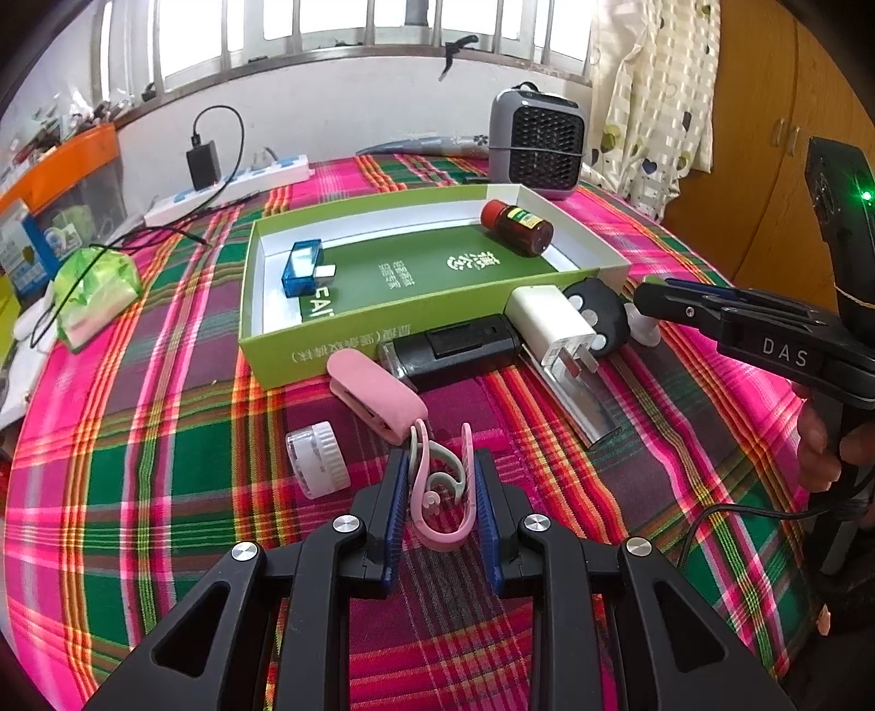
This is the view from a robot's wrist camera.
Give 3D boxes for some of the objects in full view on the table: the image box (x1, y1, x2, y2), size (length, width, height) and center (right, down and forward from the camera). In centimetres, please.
white plastic cap: [286, 422, 351, 499], [2.2, 1.9, 2.6], [-4.4, 4.2, 11.8] cm

